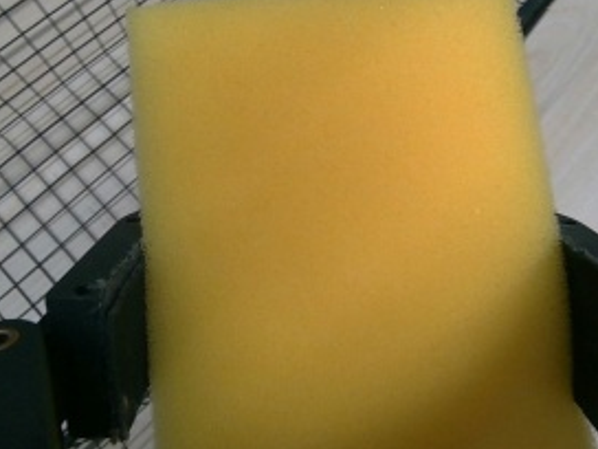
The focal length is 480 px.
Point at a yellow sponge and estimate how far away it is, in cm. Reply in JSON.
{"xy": [341, 225], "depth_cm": 7.7}
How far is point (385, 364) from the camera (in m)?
0.07
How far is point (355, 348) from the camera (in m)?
0.07
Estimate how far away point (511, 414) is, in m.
0.08
